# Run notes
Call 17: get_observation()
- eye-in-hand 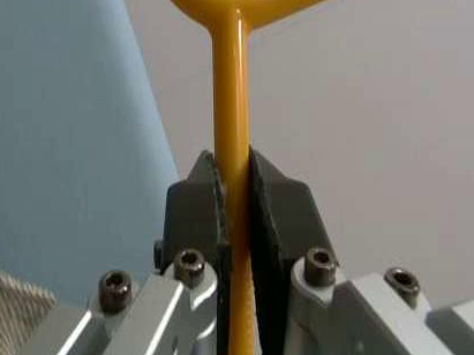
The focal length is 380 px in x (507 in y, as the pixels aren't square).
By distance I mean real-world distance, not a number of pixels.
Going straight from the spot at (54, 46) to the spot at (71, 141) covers 11 centimeters.
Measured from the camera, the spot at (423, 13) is 68 centimeters away.
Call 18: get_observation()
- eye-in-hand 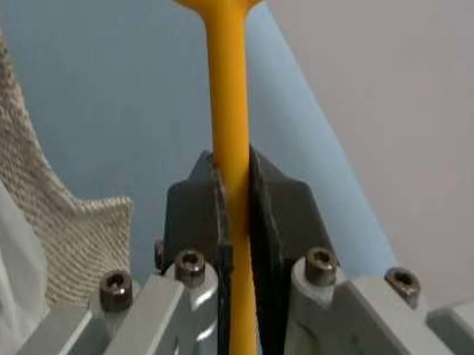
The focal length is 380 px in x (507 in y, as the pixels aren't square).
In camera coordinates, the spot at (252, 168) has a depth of 13 centimeters.
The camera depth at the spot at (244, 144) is 12 centimeters.
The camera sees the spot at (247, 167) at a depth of 13 centimeters.
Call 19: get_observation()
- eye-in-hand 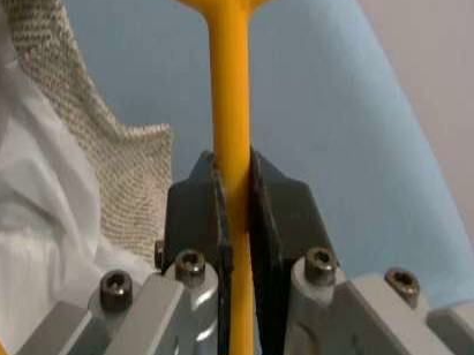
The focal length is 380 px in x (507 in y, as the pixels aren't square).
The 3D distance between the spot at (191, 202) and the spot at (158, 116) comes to 46 centimeters.
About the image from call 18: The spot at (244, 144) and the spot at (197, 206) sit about 3 centimeters from each other.
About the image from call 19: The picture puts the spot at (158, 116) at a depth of 55 centimeters.
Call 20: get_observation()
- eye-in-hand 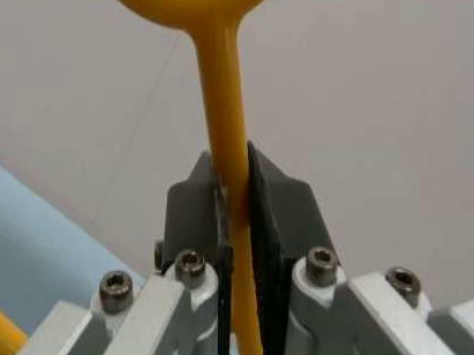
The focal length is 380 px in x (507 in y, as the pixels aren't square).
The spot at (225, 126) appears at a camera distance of 11 centimeters.
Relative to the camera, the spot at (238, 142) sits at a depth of 12 centimeters.
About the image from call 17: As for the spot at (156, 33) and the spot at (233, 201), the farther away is the spot at (156, 33).
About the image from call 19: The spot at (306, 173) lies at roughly 56 centimeters from the camera.
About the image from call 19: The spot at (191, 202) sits 11 centimeters from the camera.
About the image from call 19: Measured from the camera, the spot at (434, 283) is 60 centimeters away.
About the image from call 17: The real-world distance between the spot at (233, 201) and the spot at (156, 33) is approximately 64 centimeters.
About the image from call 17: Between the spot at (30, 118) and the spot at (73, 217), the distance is 13 centimeters.
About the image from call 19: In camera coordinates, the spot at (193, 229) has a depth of 10 centimeters.
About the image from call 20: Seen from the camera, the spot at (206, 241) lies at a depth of 10 centimeters.
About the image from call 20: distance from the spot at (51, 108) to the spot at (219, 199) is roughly 61 centimeters
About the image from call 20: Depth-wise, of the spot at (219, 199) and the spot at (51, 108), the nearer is the spot at (219, 199).
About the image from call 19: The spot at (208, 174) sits 12 centimeters from the camera.
